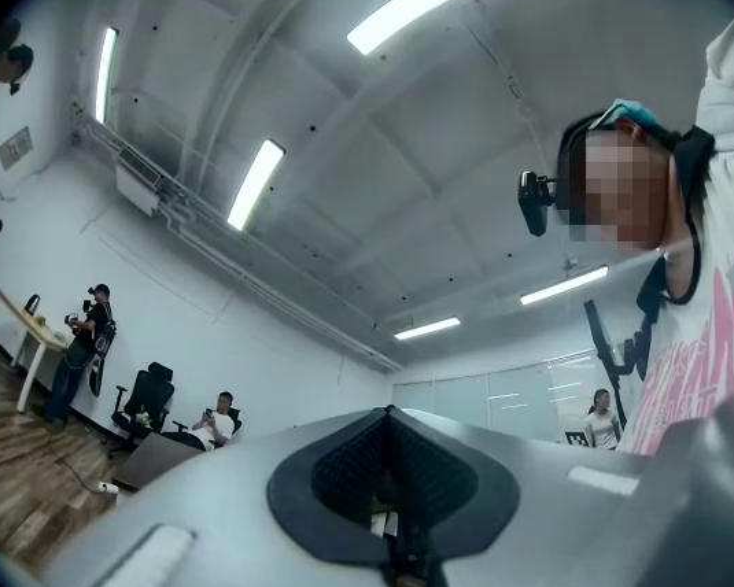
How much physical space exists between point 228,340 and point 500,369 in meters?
4.47

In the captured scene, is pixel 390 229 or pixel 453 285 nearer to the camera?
pixel 390 229

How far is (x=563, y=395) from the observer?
204.4 centimetres

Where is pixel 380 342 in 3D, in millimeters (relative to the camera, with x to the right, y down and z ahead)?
(329, 1191, 4935)

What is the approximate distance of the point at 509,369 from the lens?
2.89 metres

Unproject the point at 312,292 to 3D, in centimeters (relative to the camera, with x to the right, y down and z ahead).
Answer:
(-111.1, -2.1, 413.9)

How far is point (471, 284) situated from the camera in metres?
3.57

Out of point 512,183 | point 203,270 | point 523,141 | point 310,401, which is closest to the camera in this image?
point 523,141

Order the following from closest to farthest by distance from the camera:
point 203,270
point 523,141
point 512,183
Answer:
1. point 523,141
2. point 512,183
3. point 203,270

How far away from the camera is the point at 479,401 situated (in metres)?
2.96

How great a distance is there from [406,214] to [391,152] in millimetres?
887

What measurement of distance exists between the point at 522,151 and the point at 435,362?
155.69 inches

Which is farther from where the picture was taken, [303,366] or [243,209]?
[303,366]

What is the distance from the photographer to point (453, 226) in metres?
2.78

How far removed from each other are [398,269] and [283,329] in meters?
2.32

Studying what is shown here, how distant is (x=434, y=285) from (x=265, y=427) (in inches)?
147.97

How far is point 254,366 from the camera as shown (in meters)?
2.94

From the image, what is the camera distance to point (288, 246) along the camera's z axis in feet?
11.98

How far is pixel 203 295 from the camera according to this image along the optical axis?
9.092ft

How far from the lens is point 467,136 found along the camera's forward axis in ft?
6.10

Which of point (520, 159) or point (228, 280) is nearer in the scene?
point (520, 159)

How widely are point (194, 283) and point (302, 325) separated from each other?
1.99 meters

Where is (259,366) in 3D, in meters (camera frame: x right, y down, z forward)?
(-1.717, 1.140, 2.993)
